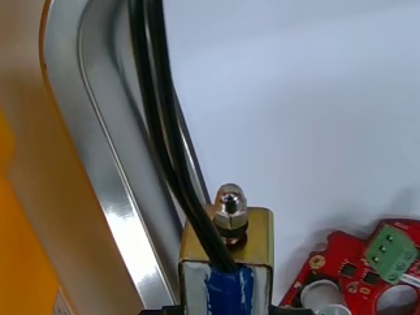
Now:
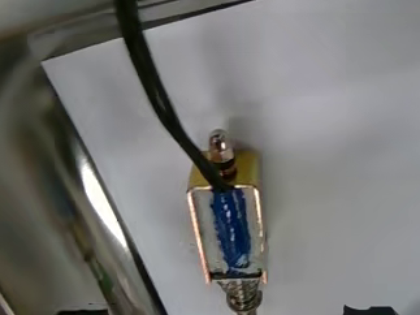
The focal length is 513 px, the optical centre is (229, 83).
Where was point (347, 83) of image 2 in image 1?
[356, 14]
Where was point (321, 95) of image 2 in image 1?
[337, 23]
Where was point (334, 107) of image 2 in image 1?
[346, 32]
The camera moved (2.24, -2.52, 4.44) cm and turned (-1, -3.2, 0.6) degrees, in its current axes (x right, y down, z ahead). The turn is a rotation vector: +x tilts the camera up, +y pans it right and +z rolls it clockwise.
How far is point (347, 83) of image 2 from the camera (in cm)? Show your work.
Same point in image 1: (356, 14)
Lens distortion: small
Without the rotation = (356, 14) rotated by (1, 3.2, -0.6) degrees = (386, 2)
Parallax in y = 2 - 83 = -81 px
Pixels from centre = 2 - 83 = -81 px
Depth = (focal length * move down - pixels from centre * move ahead) / parallax = (513 * (-2.52) - (-81) * 4.44) / (-81) = (-1292.76 - (-359.64)) / (-81) = -933.12 / (-81) = 11.5 cm
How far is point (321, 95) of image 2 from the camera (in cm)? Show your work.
Same point in image 1: (337, 23)
Lens distortion: small
Without the rotation = (337, 23) rotated by (1, 3.2, -0.6) degrees = (367, 12)
Parallax in y = 12 - 95 = -83 px
Pixels from centre = 12 - 83 = -71 px
Depth = (focal length * move down - pixels from centre * move ahead) / parallax = (513 * (-2.52) - (-71) * 4.44) / (-83) = (-1292.76 - (-315.24)) / (-83) = -977.52 / (-83) = 11.8 cm
